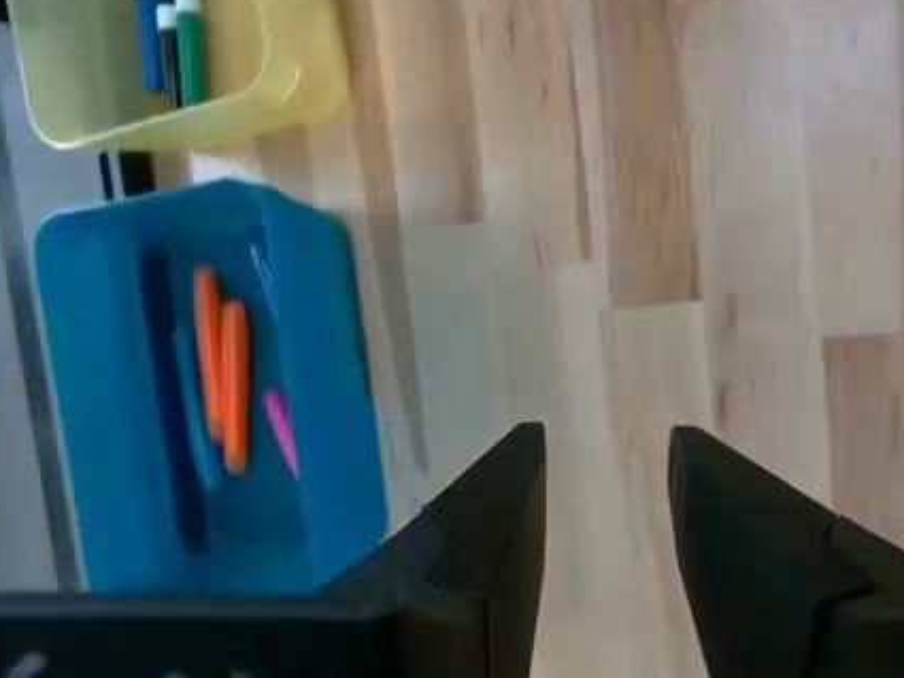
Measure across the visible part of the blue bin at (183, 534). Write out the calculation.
Physical span ≈ 13.7 cm
Edge pixels: (59, 417), (364, 371)
Apparent span = √((364 − 59)² + (417 − 371)²) = 308 px
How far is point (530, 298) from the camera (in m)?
0.304
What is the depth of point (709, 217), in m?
0.278
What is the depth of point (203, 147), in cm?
34.0
